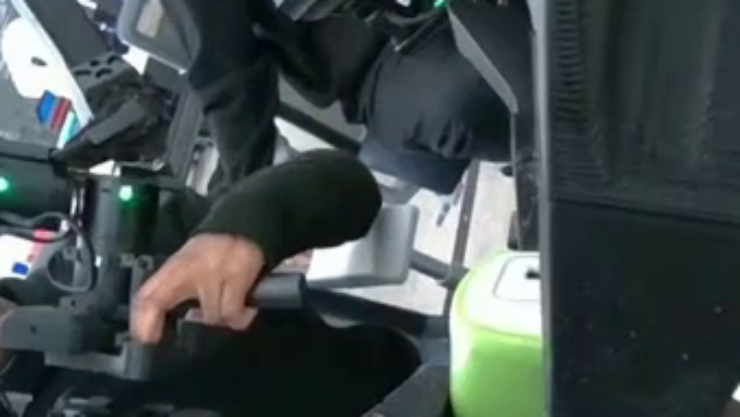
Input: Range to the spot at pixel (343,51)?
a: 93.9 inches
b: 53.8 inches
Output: b
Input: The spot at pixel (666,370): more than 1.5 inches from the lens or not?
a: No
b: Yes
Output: b
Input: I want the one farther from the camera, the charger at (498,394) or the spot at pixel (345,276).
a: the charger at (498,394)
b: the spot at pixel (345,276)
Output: b
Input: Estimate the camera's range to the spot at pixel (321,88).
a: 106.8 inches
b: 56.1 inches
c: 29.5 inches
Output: b
